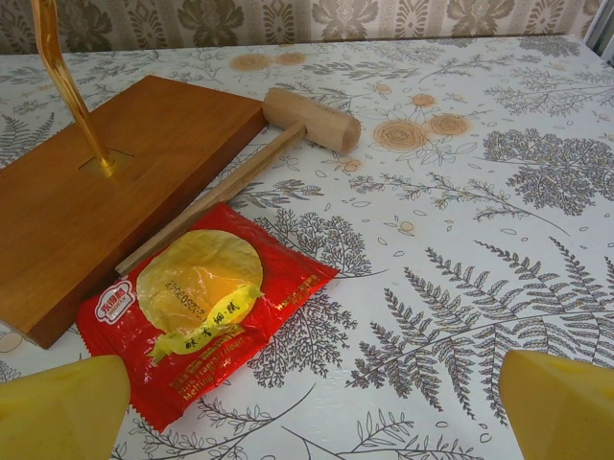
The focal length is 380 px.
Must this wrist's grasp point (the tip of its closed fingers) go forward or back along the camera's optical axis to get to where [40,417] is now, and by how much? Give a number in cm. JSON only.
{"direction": "back", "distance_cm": 2.8}

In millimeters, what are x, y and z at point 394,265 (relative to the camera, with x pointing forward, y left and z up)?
(205, -46, -20)

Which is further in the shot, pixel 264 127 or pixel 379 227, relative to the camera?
pixel 264 127

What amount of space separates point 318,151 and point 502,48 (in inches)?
9.99

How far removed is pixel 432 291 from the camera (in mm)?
194

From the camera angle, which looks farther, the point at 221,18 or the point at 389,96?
the point at 221,18

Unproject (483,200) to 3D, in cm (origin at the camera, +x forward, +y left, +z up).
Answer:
(23.6, -10.9, 1.8)

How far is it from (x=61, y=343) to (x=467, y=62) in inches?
15.46

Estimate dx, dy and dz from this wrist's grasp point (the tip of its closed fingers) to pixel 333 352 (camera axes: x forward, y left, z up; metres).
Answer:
(0.081, -0.010, -0.021)

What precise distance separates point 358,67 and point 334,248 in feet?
0.732

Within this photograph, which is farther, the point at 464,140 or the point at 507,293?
the point at 464,140

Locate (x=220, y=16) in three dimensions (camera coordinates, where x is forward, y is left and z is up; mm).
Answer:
(393, 95, 225)

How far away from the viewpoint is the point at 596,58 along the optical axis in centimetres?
35.8

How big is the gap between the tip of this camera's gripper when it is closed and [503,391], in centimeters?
4.8

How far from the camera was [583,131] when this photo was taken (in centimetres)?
28.1

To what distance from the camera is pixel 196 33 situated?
40.4 centimetres

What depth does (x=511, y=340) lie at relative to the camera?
175 millimetres

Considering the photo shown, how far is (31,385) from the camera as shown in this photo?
7.5cm

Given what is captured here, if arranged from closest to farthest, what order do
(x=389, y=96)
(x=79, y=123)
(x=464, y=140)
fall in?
(x=79, y=123), (x=464, y=140), (x=389, y=96)

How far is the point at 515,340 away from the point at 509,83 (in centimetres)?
25.4

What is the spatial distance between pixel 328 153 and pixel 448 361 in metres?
0.161

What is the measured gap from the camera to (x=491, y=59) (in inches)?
14.28

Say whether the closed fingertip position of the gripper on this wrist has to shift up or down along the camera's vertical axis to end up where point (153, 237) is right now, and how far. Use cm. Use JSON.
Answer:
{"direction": "up", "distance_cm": 3.1}

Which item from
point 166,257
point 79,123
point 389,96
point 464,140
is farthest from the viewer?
point 389,96

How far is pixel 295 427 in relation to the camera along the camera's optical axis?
6.02 inches

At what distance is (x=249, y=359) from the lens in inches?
6.79

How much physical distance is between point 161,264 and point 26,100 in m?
0.273
